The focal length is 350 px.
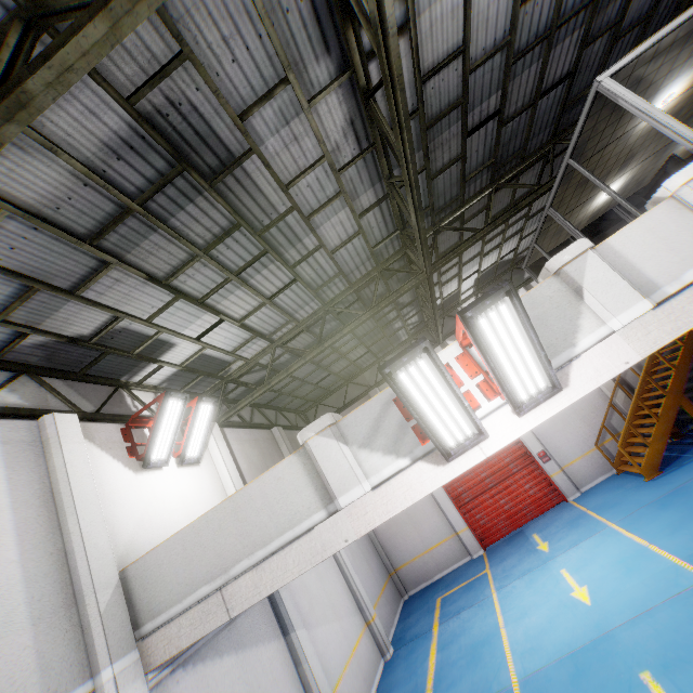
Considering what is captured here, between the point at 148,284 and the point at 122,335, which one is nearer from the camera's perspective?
the point at 148,284

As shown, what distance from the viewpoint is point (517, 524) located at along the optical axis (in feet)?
45.7

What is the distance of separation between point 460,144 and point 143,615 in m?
10.4

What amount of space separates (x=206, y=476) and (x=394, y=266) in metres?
7.78

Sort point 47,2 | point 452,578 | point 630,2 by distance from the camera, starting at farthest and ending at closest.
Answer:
point 452,578
point 630,2
point 47,2

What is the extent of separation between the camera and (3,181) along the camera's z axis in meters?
4.04

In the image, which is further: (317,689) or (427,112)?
(317,689)

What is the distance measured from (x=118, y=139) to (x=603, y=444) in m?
17.3

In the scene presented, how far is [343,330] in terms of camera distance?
32.0ft

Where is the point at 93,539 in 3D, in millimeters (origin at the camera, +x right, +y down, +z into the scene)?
(-3851, 2944, 5277)

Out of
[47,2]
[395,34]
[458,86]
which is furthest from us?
[458,86]

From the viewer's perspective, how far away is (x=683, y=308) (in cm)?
398

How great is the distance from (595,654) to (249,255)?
9.62 meters

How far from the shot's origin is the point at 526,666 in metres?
6.73

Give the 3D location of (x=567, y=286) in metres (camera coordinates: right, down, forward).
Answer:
(2.83, -0.77, 4.43)

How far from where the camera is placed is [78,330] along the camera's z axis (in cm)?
632

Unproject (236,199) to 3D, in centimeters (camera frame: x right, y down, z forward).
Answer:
(-185, -247, 584)

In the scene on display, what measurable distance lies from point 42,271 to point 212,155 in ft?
9.97

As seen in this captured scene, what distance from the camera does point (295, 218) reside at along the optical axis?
6.86 m

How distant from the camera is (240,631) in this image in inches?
267

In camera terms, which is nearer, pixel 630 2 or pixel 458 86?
pixel 458 86

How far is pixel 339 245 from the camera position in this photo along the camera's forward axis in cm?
827

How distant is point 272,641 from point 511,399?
7367 mm
